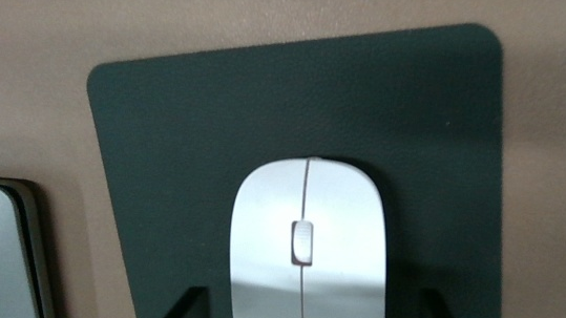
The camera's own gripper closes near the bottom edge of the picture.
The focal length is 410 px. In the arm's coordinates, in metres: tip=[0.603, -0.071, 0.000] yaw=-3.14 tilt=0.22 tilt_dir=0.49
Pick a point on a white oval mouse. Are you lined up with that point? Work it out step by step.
White oval mouse: pixel (307, 220)
Going straight down, the gripper lands at: (313, 315)
Gap right in the image ≈ 0.004 m
Gap up in the image ≈ 0.047 m
Image right, in the arm's axes = (cos(yaw), sin(yaw)) = (cos(-3.14), sin(-3.14)) = (-1.000, -0.002)
Image up, in the arm's axes = (-sin(yaw), cos(yaw)) = (0.002, -1.000)
Move = gap right × image right + gap up × image up = 0.004 × (-1.000, -0.002) + 0.047 × (0.002, -1.000) = (-0.004, -0.047) m
Goal = tip + move = (0.603, -0.071) + (-0.004, -0.047) = (0.599, -0.118) m
Length of the move = √((-0.004)² + (-0.047)²) = 0.047 m
Lined up (within 0.02 m)? 0.047 ≥ 0.02, so no
